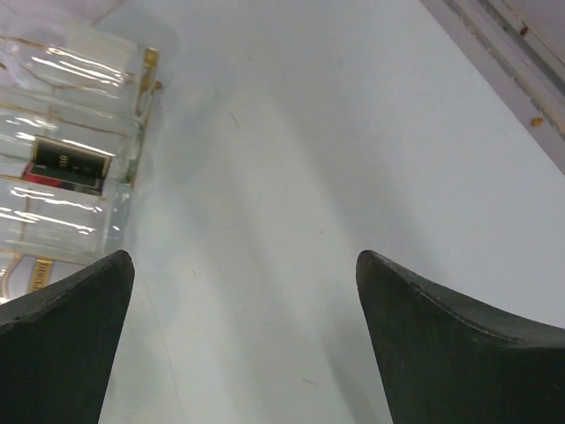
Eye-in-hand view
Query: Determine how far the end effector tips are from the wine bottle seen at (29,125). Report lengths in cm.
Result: 36.1 cm
